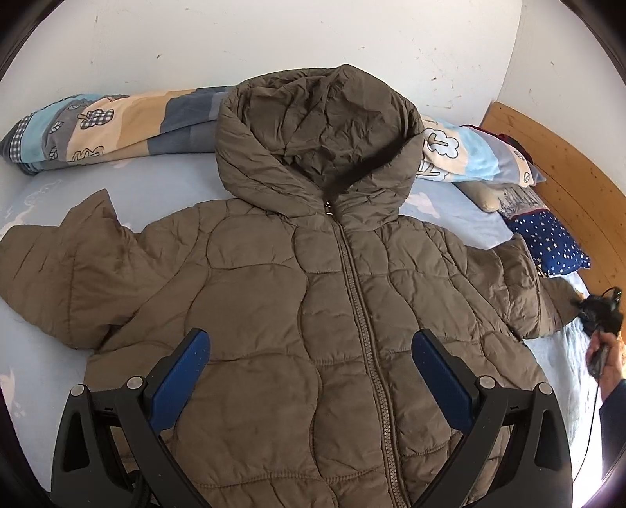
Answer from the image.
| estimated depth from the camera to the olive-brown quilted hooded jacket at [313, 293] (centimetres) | 22.9 |
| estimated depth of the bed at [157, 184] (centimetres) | 37.4 |
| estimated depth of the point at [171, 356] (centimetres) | 7.7 |
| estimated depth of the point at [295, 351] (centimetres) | 18.5 |
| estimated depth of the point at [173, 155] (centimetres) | 46.3 |
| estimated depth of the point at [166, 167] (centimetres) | 42.2 |
